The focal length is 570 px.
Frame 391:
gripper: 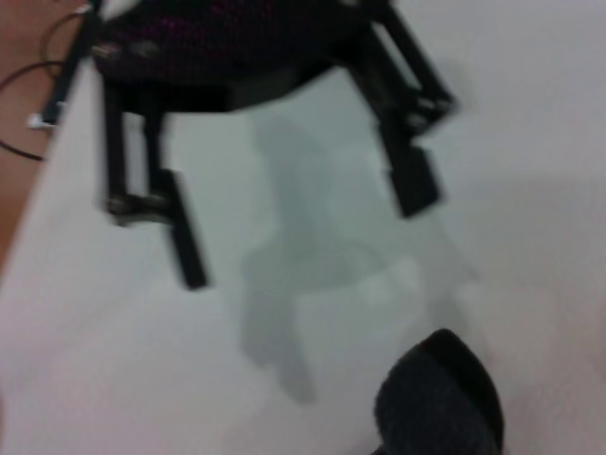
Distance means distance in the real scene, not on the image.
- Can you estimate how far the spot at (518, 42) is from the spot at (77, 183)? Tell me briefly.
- approx 284 mm
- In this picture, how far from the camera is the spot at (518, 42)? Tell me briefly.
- Estimated at 371 mm.
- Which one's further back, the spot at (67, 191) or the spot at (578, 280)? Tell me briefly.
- Looks like the spot at (67, 191).
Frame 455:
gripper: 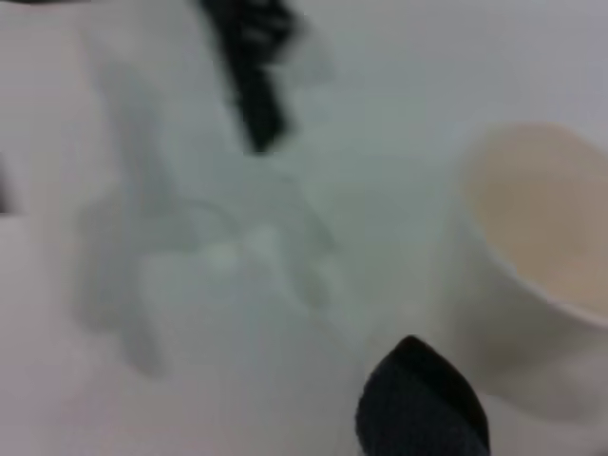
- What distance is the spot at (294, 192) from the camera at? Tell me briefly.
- Approximately 287 mm.
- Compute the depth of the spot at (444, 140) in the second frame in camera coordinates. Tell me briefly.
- Close to 327 mm.
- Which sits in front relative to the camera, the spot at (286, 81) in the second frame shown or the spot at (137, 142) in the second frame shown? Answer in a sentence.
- I'd say the spot at (137, 142) in the second frame shown.
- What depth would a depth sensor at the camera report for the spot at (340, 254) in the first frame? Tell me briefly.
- Around 289 mm.
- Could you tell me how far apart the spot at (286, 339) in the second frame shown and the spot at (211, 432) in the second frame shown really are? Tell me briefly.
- roughly 48 mm
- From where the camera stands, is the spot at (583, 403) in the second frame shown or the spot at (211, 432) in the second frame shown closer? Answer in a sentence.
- That's the spot at (211, 432) in the second frame shown.
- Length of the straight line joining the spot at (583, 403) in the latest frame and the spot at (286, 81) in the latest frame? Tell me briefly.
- Around 222 mm, point to point.
